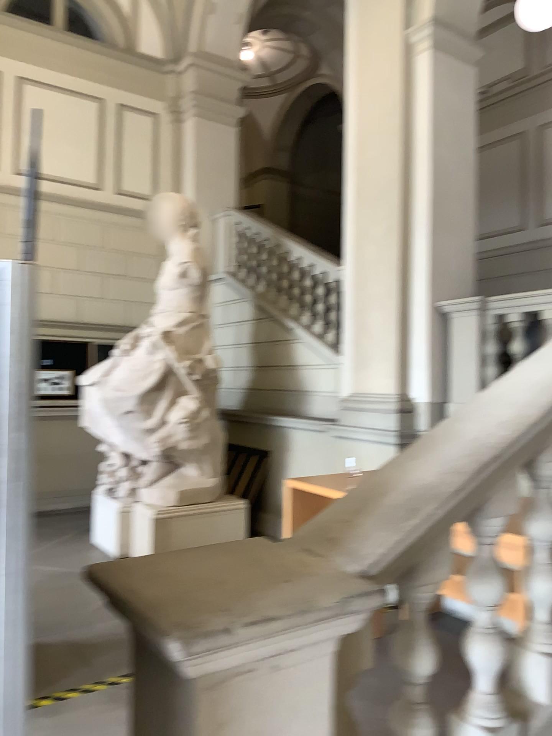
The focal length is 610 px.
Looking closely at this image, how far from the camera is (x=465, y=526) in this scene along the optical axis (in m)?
1.56

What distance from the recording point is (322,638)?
113 centimetres

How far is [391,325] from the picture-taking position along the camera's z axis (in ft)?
16.3

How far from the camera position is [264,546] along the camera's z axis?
1.39 metres

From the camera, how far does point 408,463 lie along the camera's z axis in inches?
63.0

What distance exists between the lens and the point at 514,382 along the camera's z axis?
1.84 metres

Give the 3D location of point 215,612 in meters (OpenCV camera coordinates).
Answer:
(-0.10, 0.42, 1.01)

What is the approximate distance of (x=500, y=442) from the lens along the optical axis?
4.99 ft

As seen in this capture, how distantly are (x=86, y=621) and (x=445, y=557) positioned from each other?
3.24m

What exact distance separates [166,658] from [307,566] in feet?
1.22

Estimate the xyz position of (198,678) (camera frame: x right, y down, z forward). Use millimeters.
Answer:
(-127, 531, 1022)

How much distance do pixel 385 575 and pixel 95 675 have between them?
2725mm

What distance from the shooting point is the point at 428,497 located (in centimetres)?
142

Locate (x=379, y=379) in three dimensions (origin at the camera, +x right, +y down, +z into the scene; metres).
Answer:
(0.84, 0.16, 4.95)

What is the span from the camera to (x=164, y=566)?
4.09 feet

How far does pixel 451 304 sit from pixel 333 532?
3.73 metres
